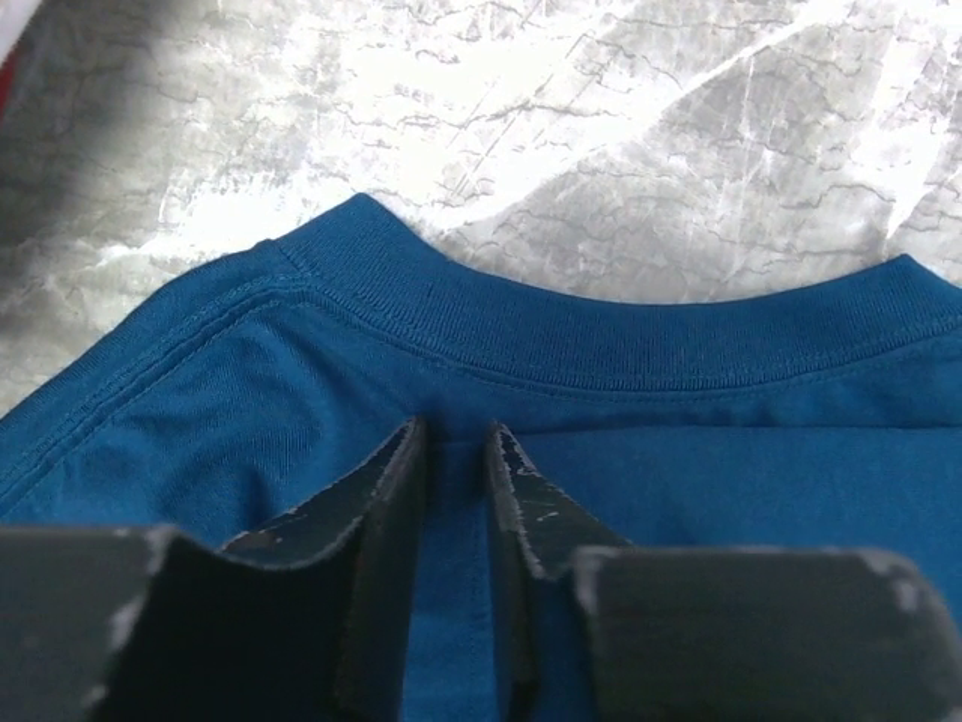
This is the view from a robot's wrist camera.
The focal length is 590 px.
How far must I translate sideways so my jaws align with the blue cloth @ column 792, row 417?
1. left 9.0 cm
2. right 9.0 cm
2
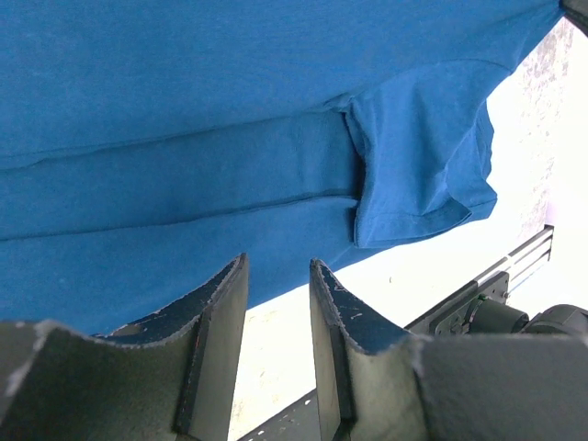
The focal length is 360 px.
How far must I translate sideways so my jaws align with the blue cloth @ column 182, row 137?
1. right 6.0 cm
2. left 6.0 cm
2
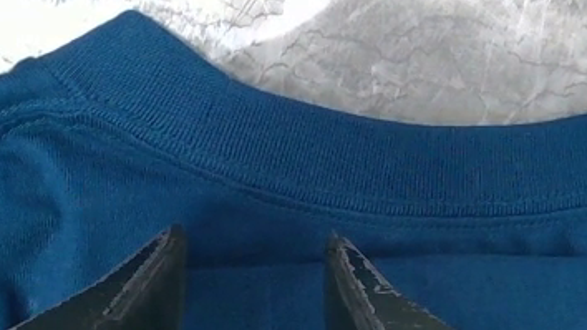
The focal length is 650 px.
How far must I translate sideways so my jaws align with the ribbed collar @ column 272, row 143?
Right 0.4 cm
